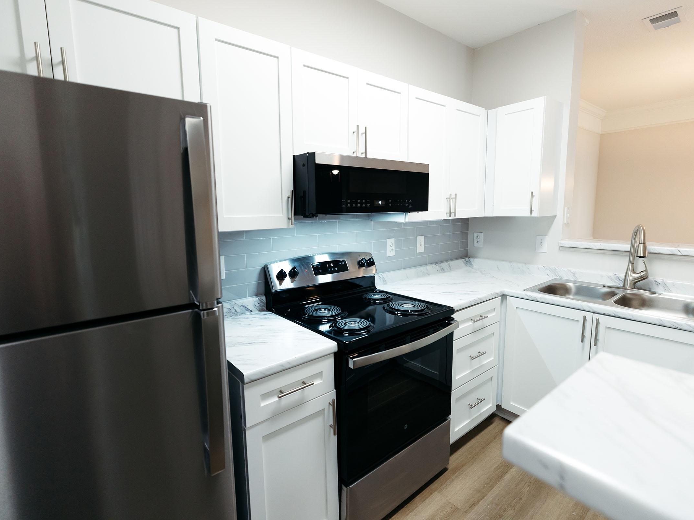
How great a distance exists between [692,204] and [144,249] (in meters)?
6.53

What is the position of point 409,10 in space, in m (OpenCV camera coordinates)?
(0.42, -1.69, 2.49)

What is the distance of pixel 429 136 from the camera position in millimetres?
2278

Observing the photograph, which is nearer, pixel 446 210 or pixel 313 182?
pixel 313 182

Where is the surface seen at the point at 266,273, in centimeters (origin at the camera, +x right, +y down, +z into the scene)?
(-42, 7, 188)

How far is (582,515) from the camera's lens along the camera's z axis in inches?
68.9

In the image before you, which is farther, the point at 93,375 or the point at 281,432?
the point at 281,432

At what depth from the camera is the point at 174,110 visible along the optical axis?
86 cm

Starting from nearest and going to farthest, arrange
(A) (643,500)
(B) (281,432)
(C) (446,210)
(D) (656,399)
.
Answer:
(A) (643,500), (D) (656,399), (B) (281,432), (C) (446,210)

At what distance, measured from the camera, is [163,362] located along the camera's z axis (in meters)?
0.90

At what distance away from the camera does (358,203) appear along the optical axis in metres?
1.79

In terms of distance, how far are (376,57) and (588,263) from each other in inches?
79.0

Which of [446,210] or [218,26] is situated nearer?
[218,26]

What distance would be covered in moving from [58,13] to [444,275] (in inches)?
99.9

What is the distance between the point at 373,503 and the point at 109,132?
1703 mm

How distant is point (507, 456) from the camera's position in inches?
20.4

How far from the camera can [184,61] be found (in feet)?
4.28

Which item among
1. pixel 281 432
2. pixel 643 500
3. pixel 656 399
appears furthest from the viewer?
pixel 281 432

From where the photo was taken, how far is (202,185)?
893mm

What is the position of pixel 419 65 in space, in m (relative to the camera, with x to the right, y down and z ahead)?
(0.54, -1.44, 2.72)

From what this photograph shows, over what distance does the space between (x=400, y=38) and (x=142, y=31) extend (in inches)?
73.9

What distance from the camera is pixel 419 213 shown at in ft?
7.41

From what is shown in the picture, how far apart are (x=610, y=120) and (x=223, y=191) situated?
6.36m
